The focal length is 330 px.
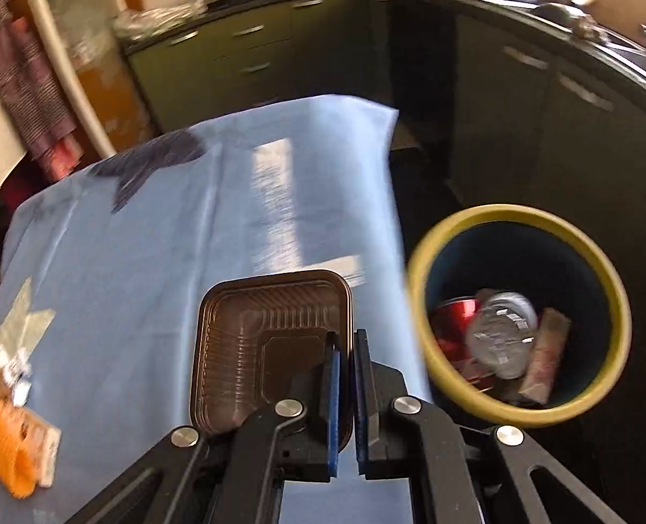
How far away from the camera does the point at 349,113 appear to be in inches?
14.82

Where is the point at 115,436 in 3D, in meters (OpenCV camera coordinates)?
(-0.158, 0.130, 0.188)

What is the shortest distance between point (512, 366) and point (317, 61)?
5.611ft

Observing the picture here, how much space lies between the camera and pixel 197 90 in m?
1.515

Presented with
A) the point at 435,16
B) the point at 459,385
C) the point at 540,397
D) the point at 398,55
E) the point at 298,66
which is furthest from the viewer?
the point at 298,66

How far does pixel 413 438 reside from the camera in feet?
0.223

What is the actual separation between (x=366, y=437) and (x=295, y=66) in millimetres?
1819

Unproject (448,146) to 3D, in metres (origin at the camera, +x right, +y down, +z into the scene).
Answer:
(0.446, -0.415, 1.075)

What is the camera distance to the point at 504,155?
2.436ft

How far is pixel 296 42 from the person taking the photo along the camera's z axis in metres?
1.419

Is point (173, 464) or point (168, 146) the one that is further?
point (168, 146)

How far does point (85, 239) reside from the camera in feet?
1.107

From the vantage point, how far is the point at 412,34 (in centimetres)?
99.5

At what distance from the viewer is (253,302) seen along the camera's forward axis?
15.1 centimetres

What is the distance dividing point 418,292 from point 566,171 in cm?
52.5

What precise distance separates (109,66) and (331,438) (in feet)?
5.735

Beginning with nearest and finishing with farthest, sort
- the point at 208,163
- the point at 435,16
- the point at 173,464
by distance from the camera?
the point at 173,464
the point at 208,163
the point at 435,16

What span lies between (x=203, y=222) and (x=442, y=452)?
29.7 centimetres

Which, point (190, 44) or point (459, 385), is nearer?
point (459, 385)

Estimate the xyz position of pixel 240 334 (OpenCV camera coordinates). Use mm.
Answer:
(-39, 34, 149)

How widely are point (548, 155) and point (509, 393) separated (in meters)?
0.539

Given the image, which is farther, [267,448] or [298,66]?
[298,66]

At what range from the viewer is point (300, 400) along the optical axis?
0.085 metres
